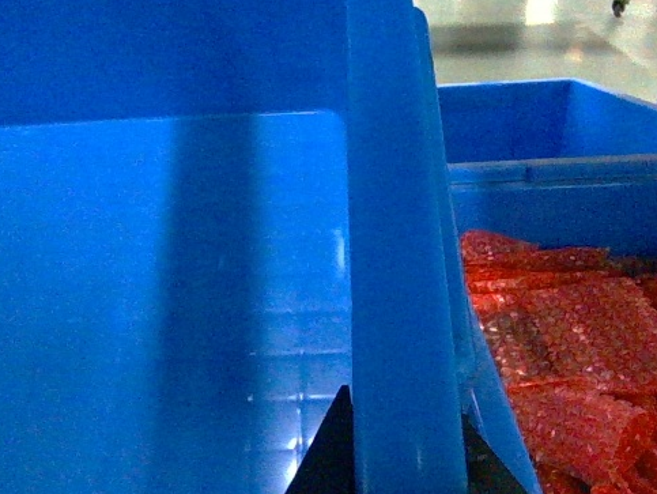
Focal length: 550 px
Q1. Please report the distance between the lens and point (230, 308).
A1. 10.3 inches

Q2. Is it the case that point (201, 66) lies farther from the camera than point (3, 392)? (Y/N)
A2. Y

Q3. How far does the camera sit from point (520, 206)?
A3. 18.8 inches

